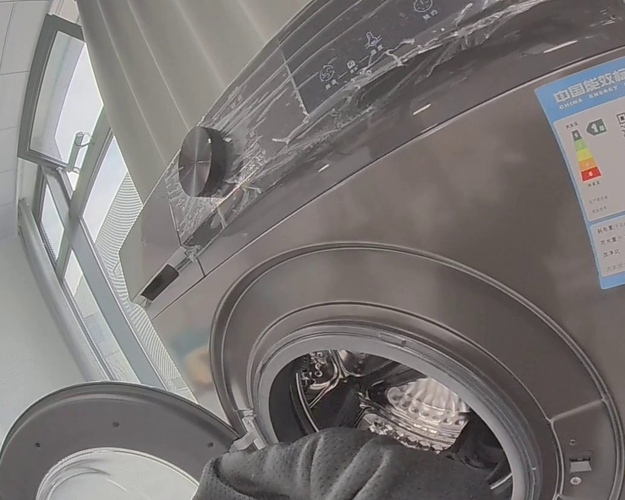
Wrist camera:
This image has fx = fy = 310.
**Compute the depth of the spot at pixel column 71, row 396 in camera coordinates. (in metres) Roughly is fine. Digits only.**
0.32

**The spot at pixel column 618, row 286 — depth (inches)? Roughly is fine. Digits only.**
5

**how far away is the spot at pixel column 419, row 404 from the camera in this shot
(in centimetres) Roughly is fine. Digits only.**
56

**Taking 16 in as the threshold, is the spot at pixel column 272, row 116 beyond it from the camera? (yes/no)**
No

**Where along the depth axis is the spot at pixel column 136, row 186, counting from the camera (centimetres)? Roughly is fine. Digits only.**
127

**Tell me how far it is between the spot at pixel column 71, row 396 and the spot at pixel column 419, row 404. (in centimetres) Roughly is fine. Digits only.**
61

